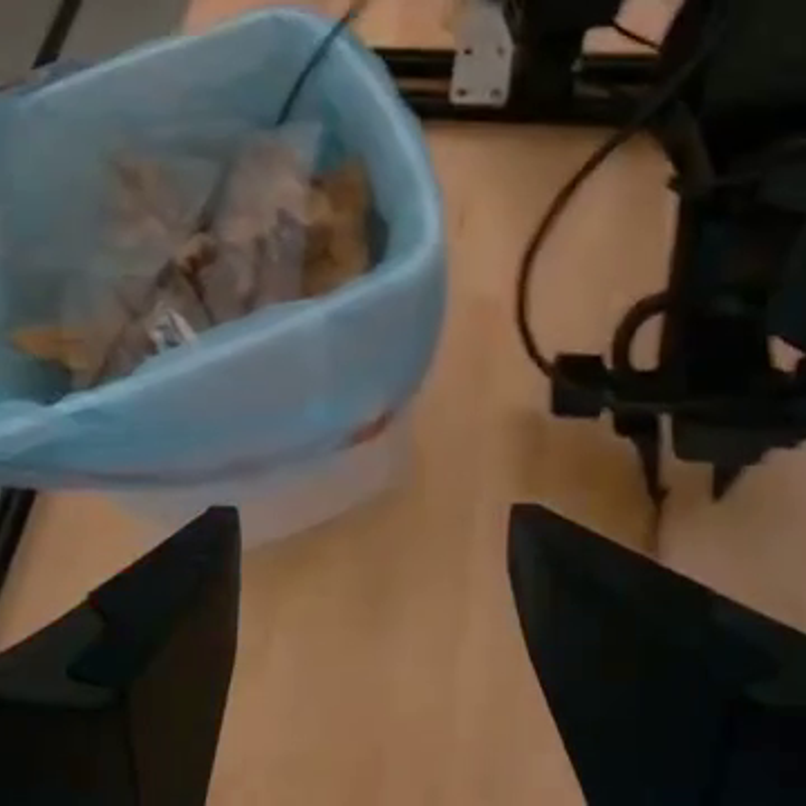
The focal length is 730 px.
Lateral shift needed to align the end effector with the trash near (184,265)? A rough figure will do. Should be 8 cm left.
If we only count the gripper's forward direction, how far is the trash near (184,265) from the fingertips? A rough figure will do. The trash near (184,265): 26 cm.
